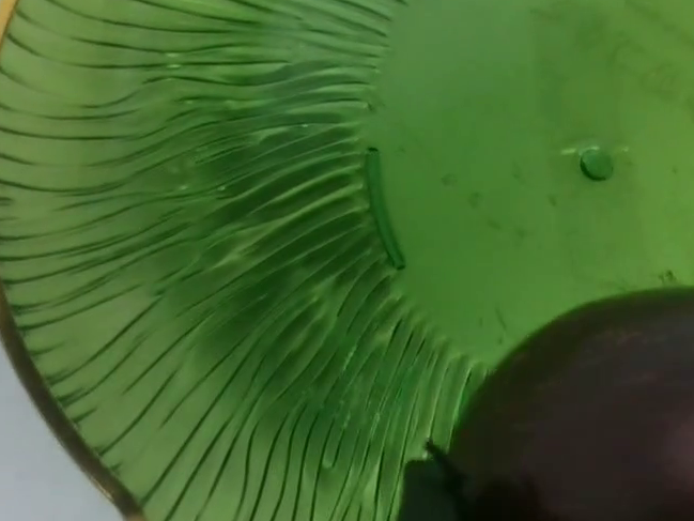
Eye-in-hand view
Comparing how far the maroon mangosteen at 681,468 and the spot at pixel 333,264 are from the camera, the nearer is the maroon mangosteen at 681,468.
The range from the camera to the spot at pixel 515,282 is 0.22 m.
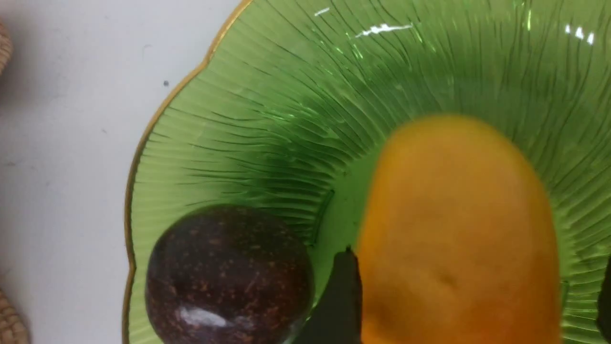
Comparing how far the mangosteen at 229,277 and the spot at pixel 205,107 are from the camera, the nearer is the mangosteen at 229,277.
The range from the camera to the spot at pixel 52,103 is 0.28 m.
